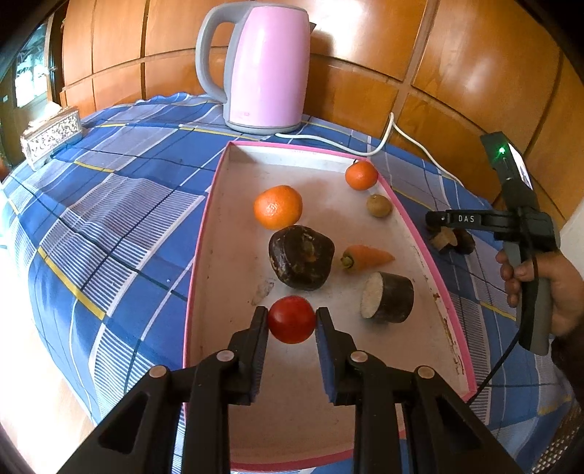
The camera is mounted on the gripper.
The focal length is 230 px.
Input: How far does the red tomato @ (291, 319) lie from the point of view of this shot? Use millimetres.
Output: 106 mm
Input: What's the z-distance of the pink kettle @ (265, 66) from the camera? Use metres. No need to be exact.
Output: 0.24 m
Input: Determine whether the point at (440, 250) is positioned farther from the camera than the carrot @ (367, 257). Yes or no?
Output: yes
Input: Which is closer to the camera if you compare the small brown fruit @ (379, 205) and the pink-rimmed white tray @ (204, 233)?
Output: the pink-rimmed white tray
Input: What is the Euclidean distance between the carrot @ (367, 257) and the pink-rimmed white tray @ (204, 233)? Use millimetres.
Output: 125 mm
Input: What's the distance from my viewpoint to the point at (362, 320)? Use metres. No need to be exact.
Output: 0.15 m
